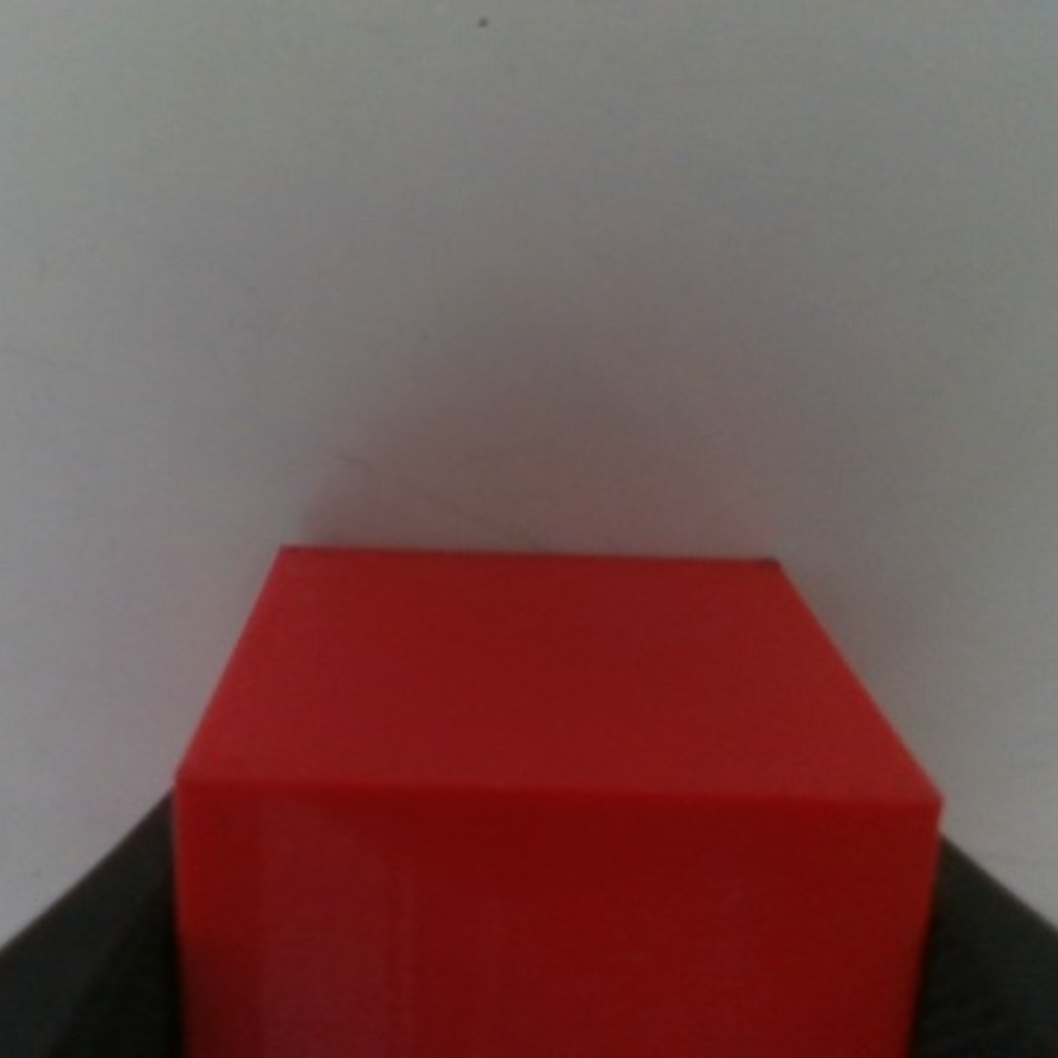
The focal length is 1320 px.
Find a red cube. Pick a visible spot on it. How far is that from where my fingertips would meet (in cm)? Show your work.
Where the fingertips would meet: at (515, 894), depth ≈ 11.9 cm
Red cube: at (559, 806), depth ≈ 8.0 cm
Ahead = object depth - fingertip depth = 8.0 - 11.9 = -3.9 cm
Right of the fingertips ≈ 0.0 cm
Down from the fingertips ≈ -1.6 cm
Distance = √(ahead² + right² + down²) = √((-3.9)² + 0.0² + (-1.6)²) = 4.2 cm
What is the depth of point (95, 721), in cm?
13.4
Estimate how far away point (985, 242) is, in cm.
12.0
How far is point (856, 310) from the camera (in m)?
0.122
